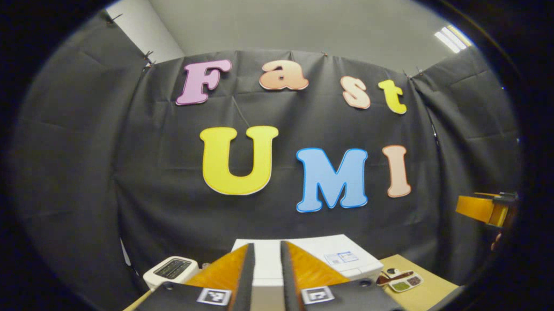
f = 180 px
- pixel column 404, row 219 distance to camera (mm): 691
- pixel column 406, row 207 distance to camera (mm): 708
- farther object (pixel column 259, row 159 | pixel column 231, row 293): pixel column 259, row 159
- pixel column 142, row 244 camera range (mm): 521
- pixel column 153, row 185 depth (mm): 602
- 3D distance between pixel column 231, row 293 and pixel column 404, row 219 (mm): 1020
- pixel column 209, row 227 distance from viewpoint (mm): 609
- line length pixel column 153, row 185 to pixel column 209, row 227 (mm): 329
